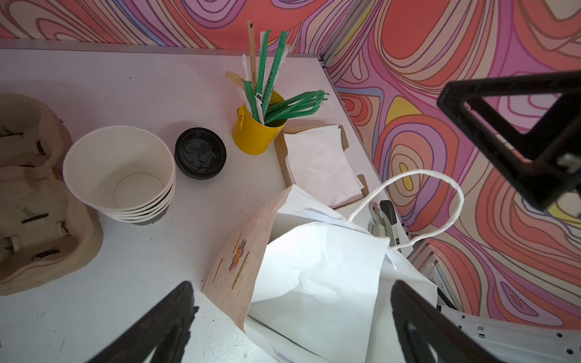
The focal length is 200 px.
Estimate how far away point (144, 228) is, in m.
0.34
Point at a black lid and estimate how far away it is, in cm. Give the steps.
Pixel: (200, 149)
Edge pixels: (196, 179), (204, 128)
Span in pixels = √((204 - 196)² + (179 - 128)²) = 52 px
Physical span ≈ 9.5 cm
Depth = focal length · physical span / span in pixels = 200 · 9.5 / 52 = 36.5 cm
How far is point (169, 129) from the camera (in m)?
0.41
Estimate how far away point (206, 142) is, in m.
0.41
